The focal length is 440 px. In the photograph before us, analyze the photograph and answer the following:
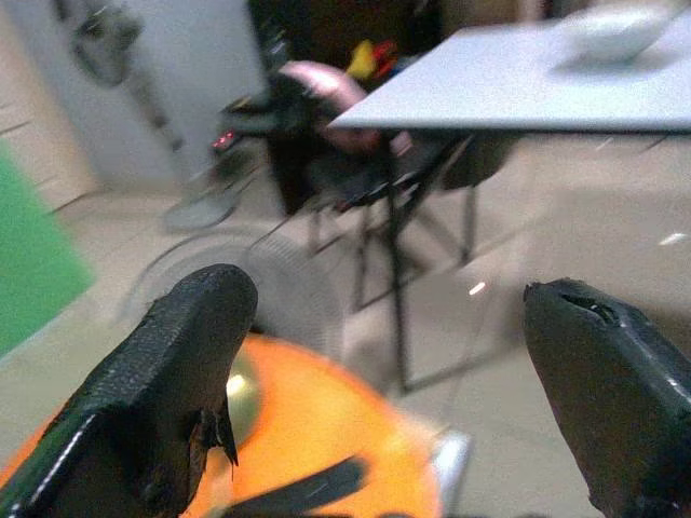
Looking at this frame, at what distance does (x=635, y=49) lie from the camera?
63.4cm

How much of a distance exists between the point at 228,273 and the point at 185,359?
0.081 ft

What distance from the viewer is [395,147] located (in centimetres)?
71.3

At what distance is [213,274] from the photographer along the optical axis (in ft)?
0.287

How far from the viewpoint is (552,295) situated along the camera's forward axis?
8.9cm

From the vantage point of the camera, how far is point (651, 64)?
0.649 m

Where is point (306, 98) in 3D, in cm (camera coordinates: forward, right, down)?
(106.4, -10.4, -38.7)

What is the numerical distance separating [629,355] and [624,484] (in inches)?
0.80

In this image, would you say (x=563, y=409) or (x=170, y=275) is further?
(x=170, y=275)

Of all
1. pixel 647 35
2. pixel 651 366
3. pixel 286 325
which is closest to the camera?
pixel 651 366

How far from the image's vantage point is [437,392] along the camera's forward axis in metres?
1.003

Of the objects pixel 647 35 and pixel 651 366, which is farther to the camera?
pixel 647 35

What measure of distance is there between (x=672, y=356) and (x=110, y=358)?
0.271ft

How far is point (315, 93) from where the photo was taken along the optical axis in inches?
40.18

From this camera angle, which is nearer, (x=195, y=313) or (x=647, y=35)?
(x=195, y=313)

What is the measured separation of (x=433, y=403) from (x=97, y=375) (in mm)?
995

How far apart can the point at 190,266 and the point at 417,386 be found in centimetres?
57.6

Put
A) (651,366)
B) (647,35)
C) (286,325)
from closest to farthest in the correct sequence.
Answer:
1. (651,366)
2. (647,35)
3. (286,325)

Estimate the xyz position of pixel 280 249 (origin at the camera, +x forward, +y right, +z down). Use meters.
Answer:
(0.872, -0.136, -0.017)

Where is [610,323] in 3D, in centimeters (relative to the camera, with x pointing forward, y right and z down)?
(7.3, 4.3, 1.1)

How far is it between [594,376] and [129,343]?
7.5 centimetres

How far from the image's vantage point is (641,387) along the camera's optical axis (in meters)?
0.064

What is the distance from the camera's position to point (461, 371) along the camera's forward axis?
3.403 ft
